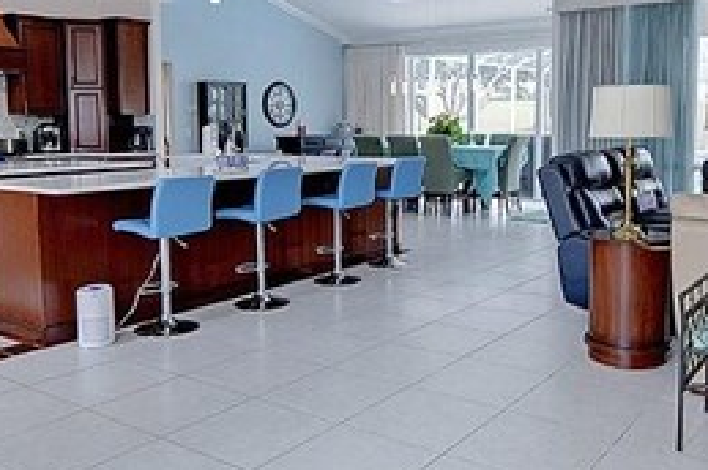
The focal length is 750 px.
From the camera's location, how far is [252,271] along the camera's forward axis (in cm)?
543

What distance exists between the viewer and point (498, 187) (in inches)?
393

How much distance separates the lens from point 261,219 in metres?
4.83

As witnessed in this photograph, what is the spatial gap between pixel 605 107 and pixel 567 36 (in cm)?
463

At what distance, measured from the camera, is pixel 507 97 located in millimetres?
11897

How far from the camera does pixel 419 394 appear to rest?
11.4ft

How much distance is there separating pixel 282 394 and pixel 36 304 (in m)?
1.73

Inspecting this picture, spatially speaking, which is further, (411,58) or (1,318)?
(411,58)

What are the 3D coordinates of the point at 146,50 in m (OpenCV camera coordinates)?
(-2.31, -2.13, 8.71)

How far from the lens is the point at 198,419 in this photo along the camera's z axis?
3.26 m

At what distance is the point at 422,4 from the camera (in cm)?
1077

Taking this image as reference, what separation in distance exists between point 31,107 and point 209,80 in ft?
9.53

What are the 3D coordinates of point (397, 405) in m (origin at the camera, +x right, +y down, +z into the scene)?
(0.21, 0.74, 3.34)

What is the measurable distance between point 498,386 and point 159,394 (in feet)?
5.10

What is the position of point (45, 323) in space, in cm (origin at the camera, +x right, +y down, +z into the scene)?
(-169, 48, 441)

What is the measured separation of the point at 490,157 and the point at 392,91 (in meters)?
3.78

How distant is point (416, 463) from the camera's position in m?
2.80

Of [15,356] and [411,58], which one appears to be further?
[411,58]

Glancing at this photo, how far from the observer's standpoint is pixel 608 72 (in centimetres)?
756

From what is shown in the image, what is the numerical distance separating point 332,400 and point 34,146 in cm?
636
